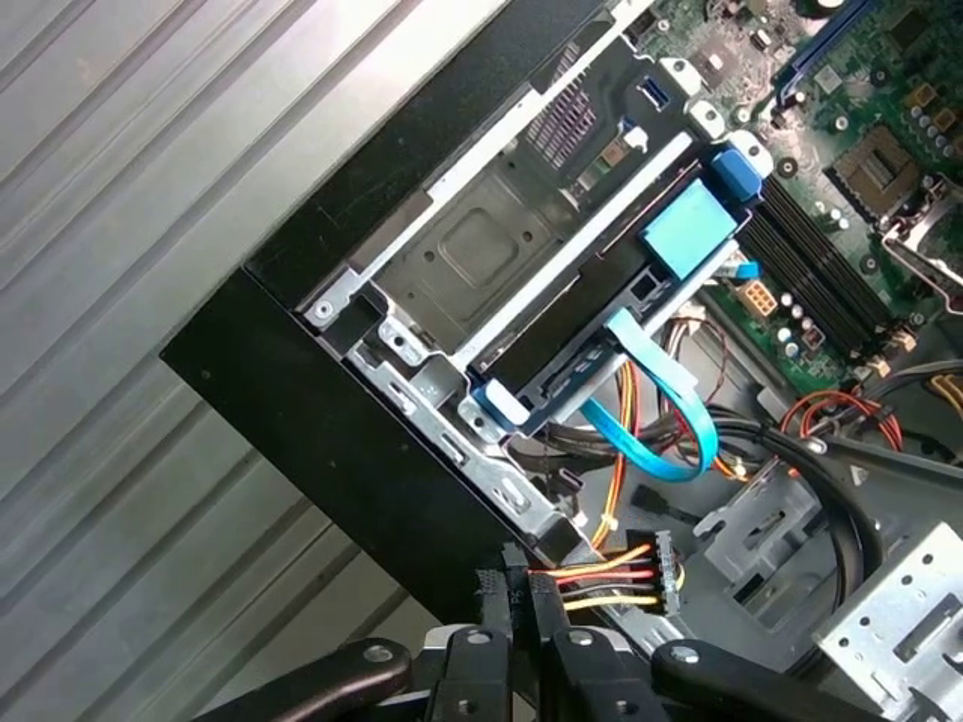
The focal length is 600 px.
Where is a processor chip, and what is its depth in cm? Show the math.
Location: (877, 173)
Edges: (854, 147), (902, 202)
Size in pixels = √((902 - 854)² + (202 - 147)²) = 73 px
Real size ≈ 4.3 cm
Distance from the camera = focal length · real size / size in pixels = 600 · 4.3 / 73 = 35.3 cm
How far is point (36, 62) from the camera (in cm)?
32.1
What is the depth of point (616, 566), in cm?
17.5
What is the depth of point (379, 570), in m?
0.354
